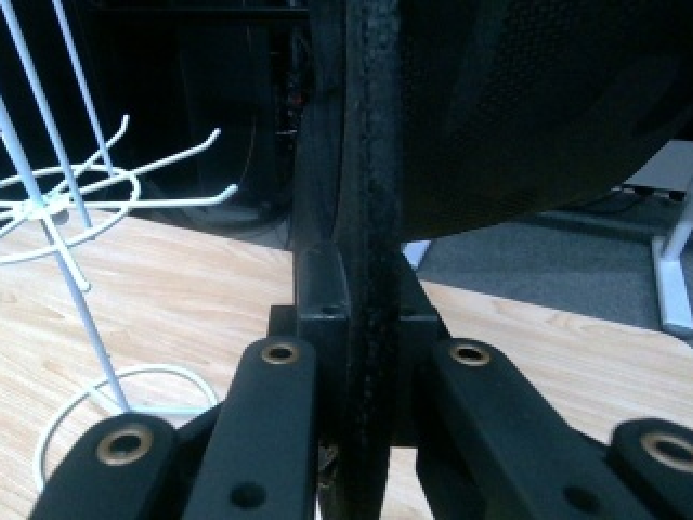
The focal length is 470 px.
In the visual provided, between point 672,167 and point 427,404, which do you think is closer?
point 427,404

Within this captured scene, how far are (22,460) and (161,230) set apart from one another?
333 mm

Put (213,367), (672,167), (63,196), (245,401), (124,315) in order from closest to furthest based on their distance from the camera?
(245,401), (63,196), (213,367), (124,315), (672,167)

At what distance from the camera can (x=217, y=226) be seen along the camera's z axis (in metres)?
1.708

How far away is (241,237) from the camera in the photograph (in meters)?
1.651

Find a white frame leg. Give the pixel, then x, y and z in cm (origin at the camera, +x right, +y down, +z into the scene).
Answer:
(676,269), at (101.7, 3.0, 155.8)

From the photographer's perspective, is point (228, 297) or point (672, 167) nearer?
point (228, 297)

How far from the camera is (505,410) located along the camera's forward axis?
64mm

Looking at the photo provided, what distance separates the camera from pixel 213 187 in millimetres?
1736

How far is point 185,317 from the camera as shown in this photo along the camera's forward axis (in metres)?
0.460

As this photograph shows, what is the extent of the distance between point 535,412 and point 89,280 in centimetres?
54.5

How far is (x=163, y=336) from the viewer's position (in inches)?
17.14

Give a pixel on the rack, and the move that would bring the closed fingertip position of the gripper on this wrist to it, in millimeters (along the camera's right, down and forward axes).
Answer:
(35, 204), offset (-157, -35, 114)

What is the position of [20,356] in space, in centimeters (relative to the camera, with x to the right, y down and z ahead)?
(-30.3, 9.0, 40.9)

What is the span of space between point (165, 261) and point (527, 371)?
0.399 meters

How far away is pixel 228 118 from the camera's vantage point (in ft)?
5.274

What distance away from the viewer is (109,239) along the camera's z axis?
581 millimetres

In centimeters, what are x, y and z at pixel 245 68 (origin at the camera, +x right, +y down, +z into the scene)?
(-33.3, -63.1, 152.0)

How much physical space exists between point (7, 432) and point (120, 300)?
0.168 m
